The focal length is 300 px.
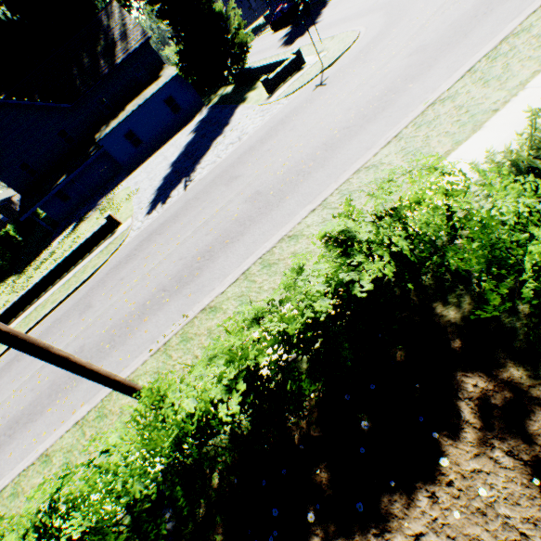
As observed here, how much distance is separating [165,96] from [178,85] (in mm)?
1629

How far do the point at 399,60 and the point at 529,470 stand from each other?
41.6ft

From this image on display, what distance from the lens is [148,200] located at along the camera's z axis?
18.2 m

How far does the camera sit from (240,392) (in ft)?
11.1

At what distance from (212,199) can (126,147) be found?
21870mm

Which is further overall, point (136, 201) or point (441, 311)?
point (136, 201)

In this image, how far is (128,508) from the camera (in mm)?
3768

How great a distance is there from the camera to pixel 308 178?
905cm

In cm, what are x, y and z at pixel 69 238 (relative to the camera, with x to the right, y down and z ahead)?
(-1639, -266, 2477)

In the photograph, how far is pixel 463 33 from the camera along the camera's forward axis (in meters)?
9.30

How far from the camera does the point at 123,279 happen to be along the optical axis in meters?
12.2

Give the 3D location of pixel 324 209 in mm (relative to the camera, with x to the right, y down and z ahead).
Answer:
(1365, -1546, 7421)

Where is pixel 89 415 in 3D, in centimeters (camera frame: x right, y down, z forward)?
(-447, 358, 757)

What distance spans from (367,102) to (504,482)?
35.1 feet

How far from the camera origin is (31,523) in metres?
4.05

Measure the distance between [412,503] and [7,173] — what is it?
4041 cm

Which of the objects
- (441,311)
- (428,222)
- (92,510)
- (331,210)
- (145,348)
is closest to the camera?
(428,222)

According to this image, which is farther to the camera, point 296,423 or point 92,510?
point 296,423

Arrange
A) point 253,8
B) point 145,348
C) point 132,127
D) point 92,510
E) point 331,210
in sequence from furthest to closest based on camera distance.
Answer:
1. point 253,8
2. point 132,127
3. point 145,348
4. point 331,210
5. point 92,510

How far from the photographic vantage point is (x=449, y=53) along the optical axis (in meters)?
9.02

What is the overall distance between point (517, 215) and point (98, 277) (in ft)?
50.5

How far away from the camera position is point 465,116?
6.60 meters

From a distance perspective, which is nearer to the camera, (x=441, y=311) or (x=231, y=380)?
(x=231, y=380)
